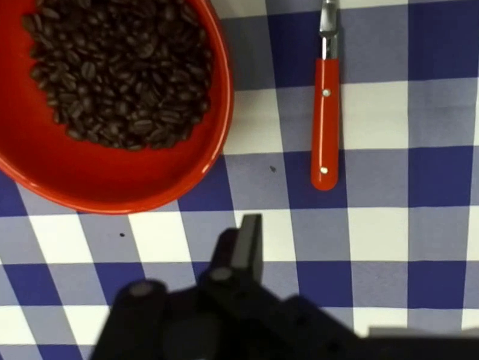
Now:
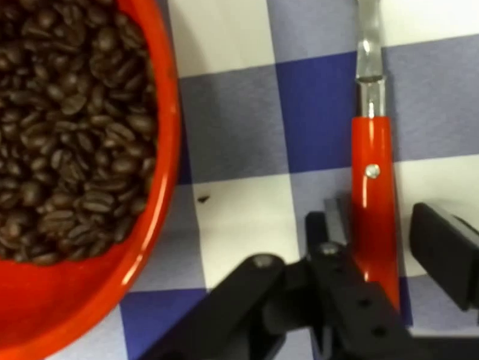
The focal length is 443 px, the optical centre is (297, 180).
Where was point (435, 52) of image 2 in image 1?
[371, 15]
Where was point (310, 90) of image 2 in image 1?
[290, 35]
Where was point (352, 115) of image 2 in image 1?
[317, 56]
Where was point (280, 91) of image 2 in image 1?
[270, 34]
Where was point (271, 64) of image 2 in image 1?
[265, 16]
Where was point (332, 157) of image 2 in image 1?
[304, 80]
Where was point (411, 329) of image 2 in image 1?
[346, 179]
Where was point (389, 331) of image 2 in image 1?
on the gripper
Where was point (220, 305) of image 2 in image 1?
on the gripper
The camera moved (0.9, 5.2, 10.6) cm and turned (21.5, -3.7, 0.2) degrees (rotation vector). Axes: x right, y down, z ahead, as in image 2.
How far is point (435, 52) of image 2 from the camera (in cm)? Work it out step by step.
Match in image 1: (371, 15)
Lens distortion: small
Corrected for the turn = (371, 15) rotated by (-21.5, 3.7, -0.2) degrees = (395, 187)
Parallax in y = 187 - 52 = 135 px
Pixels from centre = 187 - 180 = 7 px
Depth = (focal length * move down - pixels from centre * move ahead) / parallax = (443 * 5.2 - 7 * 10.6) / 135 = (2303.6 - 74.2) / 135 = 2229.4 / 135 = 16.5 cm
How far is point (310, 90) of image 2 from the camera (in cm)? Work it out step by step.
Match in image 1: (290, 35)
Lens distortion: small
Corrected for the turn = (290, 35) rotated by (-21.5, 3.7, -0.2) degrees = (318, 206)
Parallax in y = 206 - 90 = 116 px
Pixels from centre = 206 - 180 = 26 px
Depth = (focal length * move down - pixels from centre * move ahead) / parallax = (443 * 5.2 - 26 * 10.6) / 116 = (2303.6 - 275.6) / 116 = 2028 / 116 = 17.5 cm
